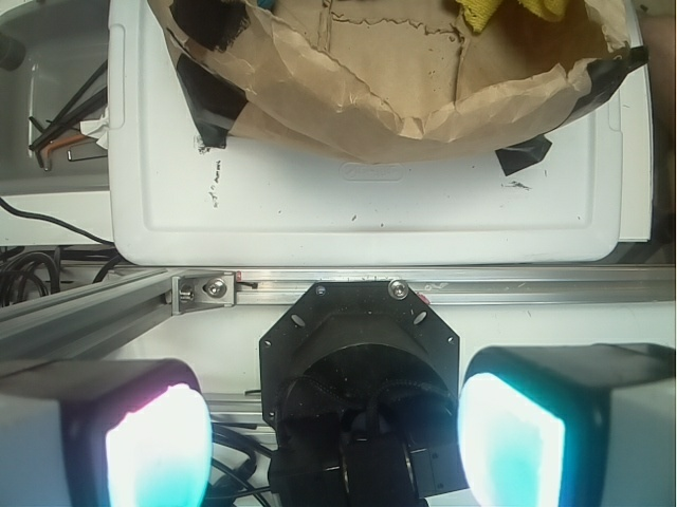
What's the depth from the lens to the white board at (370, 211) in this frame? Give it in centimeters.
26.1 cm.
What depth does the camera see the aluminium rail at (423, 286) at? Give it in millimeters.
266 mm.
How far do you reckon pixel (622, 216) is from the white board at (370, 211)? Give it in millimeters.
198 mm.
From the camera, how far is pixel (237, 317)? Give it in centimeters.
28.2 cm.
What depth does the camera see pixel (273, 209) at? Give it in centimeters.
26.3 cm.
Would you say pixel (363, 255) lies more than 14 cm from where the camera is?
Yes.
